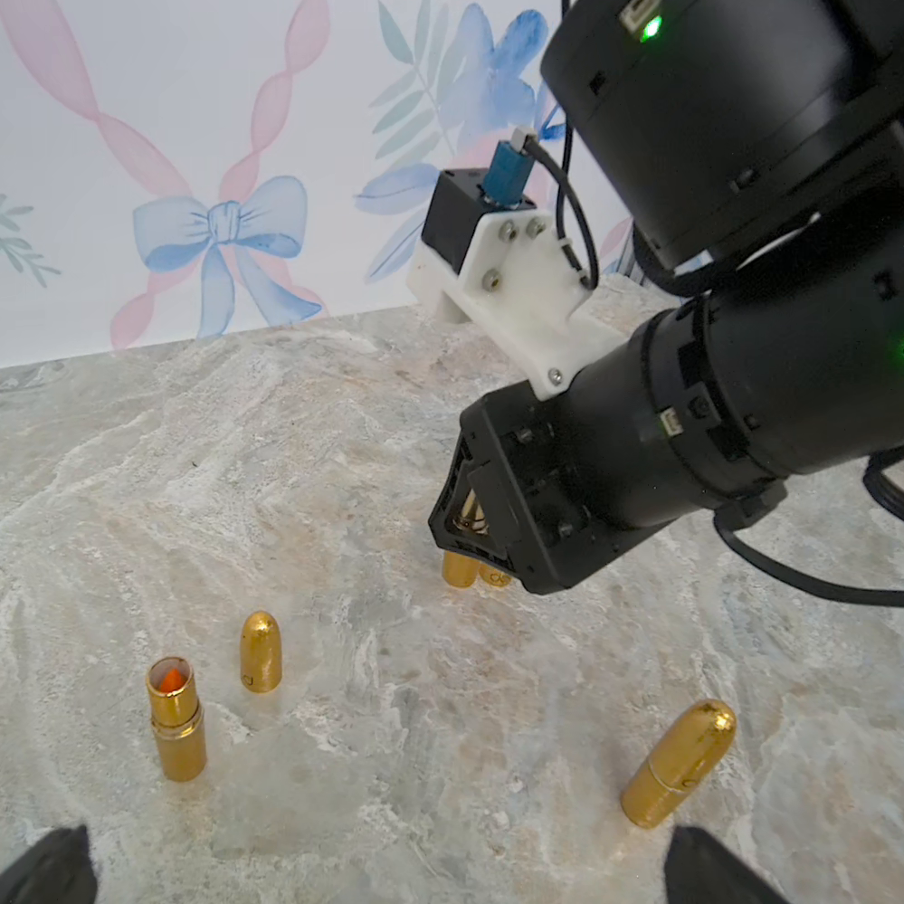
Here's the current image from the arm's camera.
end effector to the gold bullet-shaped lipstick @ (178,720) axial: 0.106 metres.
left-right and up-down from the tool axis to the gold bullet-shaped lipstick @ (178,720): Left: 0.075 metres; down: 0.081 metres.
